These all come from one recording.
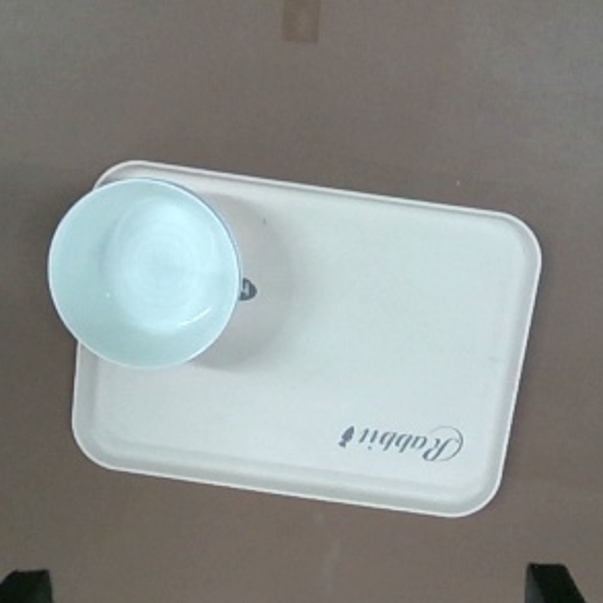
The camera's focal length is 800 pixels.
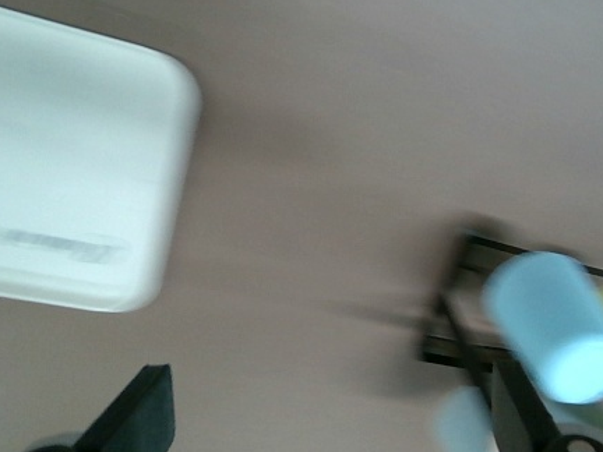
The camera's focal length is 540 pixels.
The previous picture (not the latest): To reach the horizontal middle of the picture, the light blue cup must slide right.
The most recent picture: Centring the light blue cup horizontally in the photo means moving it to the left.
